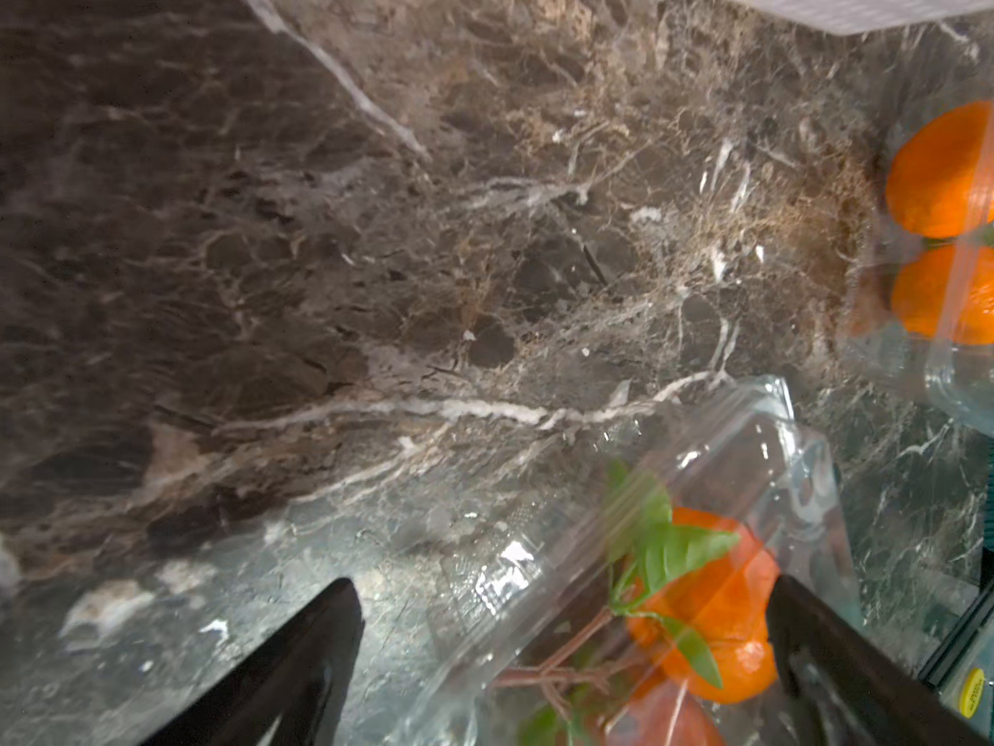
Query: Which half of the picture (left or right) would you mask so that the orange located at column 932, row 172 stays visible?
Result: left
Query: Splitting the photo into two halves along a vertical line through the gripper, is the orange located at column 932, row 172 found in the left or right part?
Result: right
